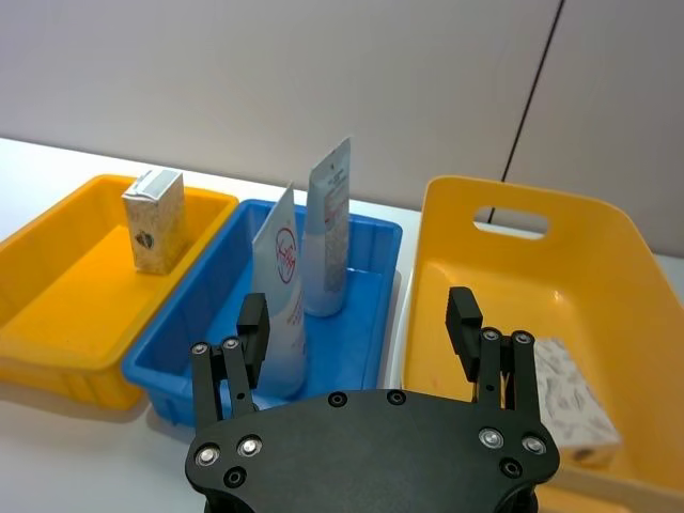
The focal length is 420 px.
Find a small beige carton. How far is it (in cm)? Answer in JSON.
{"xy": [155, 203], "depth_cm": 38.3}
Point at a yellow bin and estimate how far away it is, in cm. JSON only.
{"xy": [77, 304], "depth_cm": 41.0}
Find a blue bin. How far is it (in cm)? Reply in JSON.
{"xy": [200, 310], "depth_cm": 37.8}
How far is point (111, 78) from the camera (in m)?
0.551
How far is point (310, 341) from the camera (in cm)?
39.2
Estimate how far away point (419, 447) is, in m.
0.104
